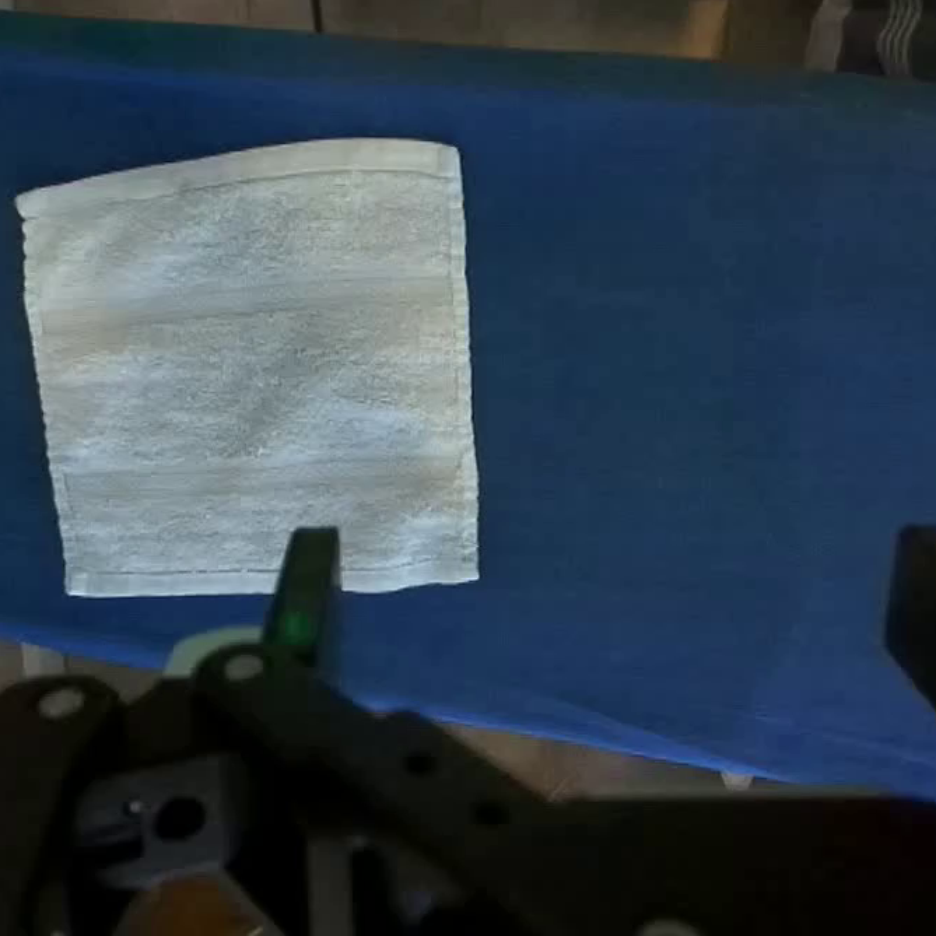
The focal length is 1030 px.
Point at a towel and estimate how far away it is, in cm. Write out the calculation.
Position in the image: (248, 297)
Edges: (236, 152), (267, 591)
Size in the image = √((267 - 236)² + (591 - 152)²) = 440 px
True size ≈ 23.2 cm
Distance = focal length · true size / size in the image = 1030 · 23.2 / 440 = 54.3 cm
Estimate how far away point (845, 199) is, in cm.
45.3
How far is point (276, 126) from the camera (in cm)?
50.2
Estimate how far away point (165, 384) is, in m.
0.544
